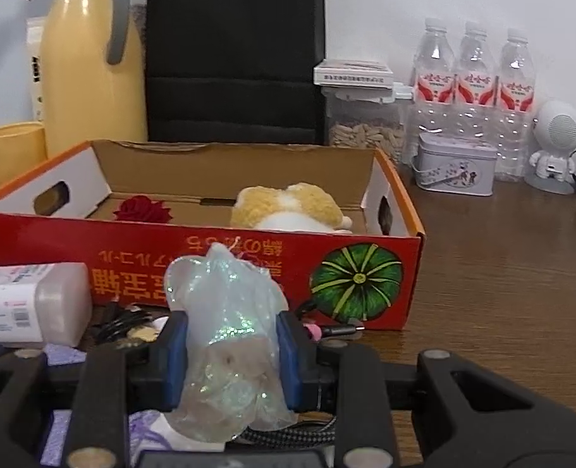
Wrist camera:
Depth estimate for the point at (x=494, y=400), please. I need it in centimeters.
Its depth is about 7.9 cm.
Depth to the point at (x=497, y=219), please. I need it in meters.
0.511 m, roughly.
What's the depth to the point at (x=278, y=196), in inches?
14.9 in from the camera.
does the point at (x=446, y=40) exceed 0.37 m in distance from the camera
Yes.
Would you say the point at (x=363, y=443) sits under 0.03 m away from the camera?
No.
